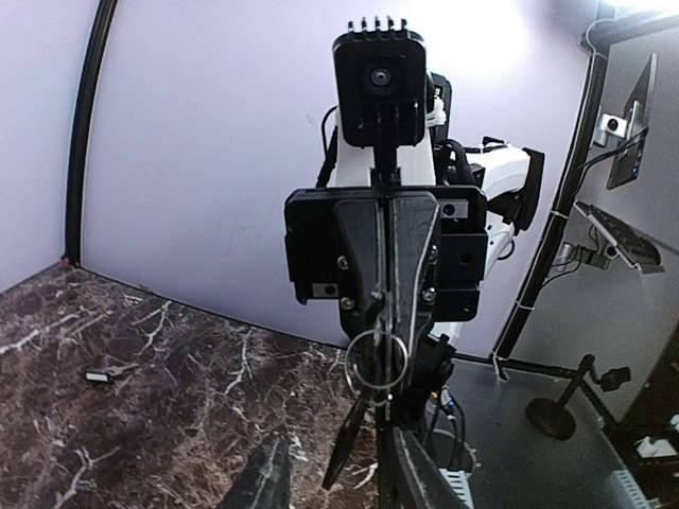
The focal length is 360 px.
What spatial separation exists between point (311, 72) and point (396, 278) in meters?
0.58

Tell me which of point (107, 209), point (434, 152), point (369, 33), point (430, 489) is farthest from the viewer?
point (107, 209)

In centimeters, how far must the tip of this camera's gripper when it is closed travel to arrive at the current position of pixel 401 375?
2.9

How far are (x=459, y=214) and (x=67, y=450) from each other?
45.1 centimetres

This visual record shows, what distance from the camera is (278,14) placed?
56.4cm

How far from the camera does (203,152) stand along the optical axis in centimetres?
65.5

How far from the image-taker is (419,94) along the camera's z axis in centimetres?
13.0

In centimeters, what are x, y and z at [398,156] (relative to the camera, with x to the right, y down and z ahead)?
(3.3, -5.0, 17.4)

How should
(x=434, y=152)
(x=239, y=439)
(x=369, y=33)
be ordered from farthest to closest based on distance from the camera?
(x=239, y=439) → (x=434, y=152) → (x=369, y=33)

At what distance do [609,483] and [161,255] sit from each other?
38.44 inches

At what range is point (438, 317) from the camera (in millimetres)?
181

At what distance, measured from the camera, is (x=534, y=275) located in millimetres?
659

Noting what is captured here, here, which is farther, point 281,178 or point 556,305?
point 556,305

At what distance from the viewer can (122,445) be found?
33.6cm

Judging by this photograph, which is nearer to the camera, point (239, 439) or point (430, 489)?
point (430, 489)

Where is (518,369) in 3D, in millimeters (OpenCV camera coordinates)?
(429, 259, 732)

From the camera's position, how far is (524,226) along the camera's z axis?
47.0 centimetres

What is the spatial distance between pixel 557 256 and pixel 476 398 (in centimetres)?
32.7

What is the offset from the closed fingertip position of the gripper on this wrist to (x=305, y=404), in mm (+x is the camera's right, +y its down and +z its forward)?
(-41, 163, 412)

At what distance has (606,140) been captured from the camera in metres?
0.56

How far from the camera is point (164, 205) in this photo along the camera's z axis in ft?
2.28

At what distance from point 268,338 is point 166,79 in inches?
21.56

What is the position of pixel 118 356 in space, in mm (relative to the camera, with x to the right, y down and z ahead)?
(-322, 152, 474)

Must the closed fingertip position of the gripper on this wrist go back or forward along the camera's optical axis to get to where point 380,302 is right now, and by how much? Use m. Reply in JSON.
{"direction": "forward", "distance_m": 0.025}

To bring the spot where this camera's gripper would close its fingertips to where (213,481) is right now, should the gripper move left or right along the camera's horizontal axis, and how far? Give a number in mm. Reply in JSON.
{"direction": "left", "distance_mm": 133}

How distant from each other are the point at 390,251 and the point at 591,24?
708 millimetres

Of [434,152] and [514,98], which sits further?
[514,98]
